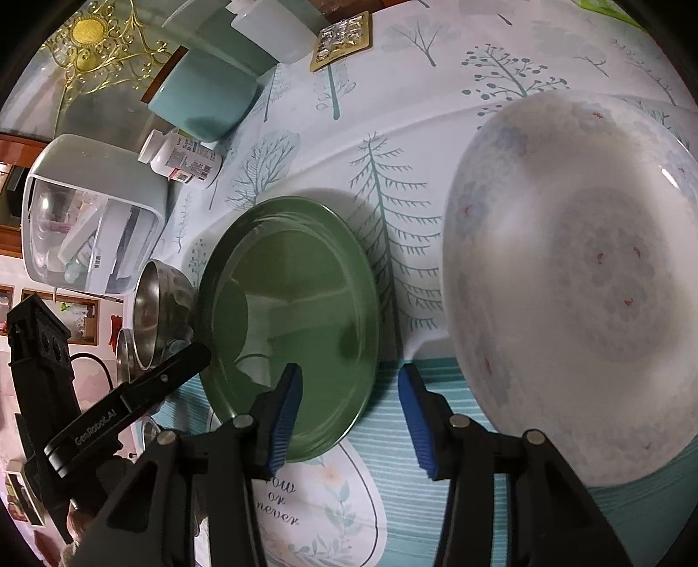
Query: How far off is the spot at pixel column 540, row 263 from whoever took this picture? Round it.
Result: 0.10 meters
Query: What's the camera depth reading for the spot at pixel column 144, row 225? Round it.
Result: 0.31 meters
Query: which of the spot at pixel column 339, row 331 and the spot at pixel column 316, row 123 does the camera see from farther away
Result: The spot at pixel column 316, row 123
